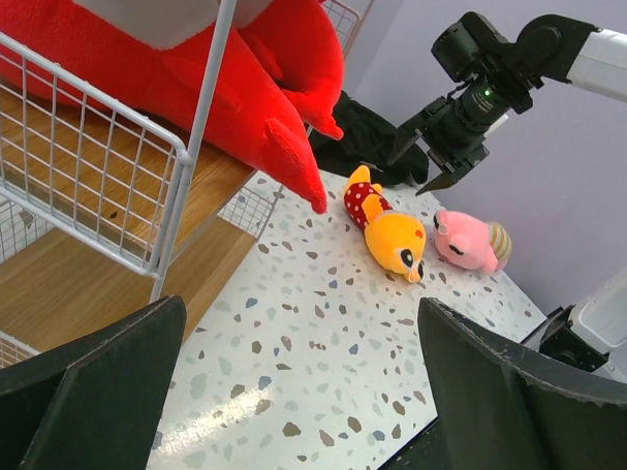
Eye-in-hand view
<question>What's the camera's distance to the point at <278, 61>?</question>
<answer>0.327 m</answer>
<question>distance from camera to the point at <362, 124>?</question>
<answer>0.894 m</answer>
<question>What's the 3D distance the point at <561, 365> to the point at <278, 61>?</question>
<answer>0.306 m</answer>
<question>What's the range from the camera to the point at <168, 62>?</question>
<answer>0.204 m</answer>
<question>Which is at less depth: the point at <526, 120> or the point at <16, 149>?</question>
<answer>The point at <16, 149></answer>
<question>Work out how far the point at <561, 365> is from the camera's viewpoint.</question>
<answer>0.085 m</answer>
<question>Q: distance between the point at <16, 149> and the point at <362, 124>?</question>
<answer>0.774 m</answer>
